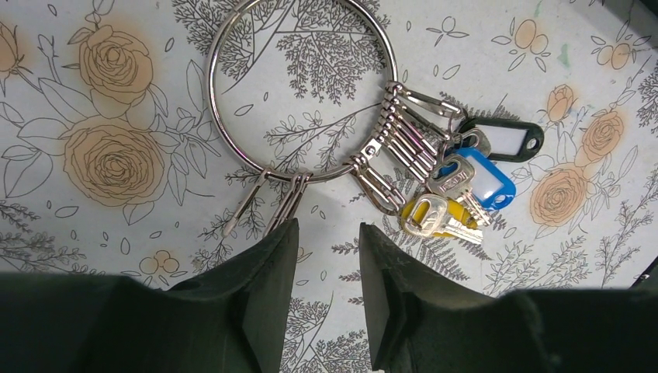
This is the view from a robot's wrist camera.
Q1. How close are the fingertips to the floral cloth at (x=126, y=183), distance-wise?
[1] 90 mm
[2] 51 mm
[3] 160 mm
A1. 1

